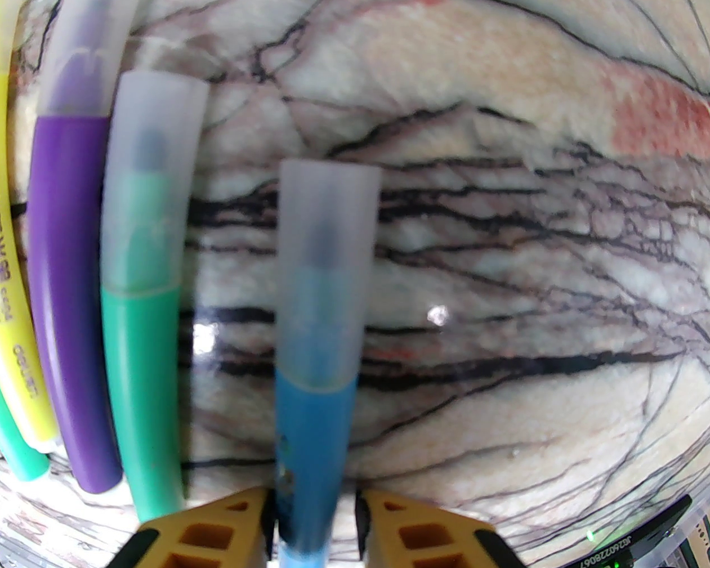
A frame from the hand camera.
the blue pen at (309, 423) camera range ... 65 millimeters
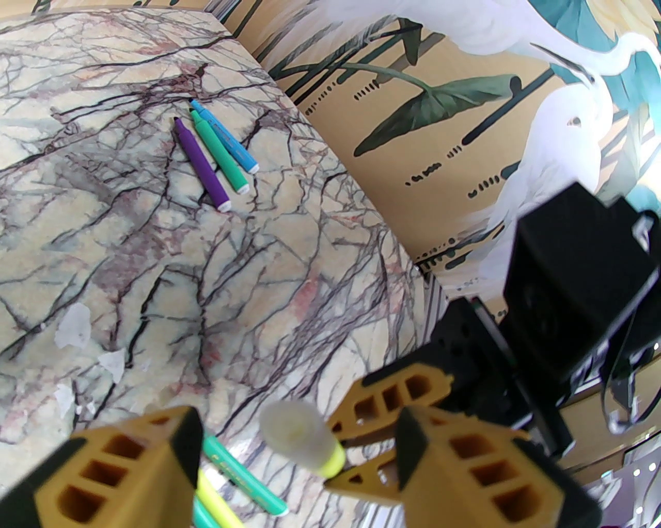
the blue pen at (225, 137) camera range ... 371 millimeters
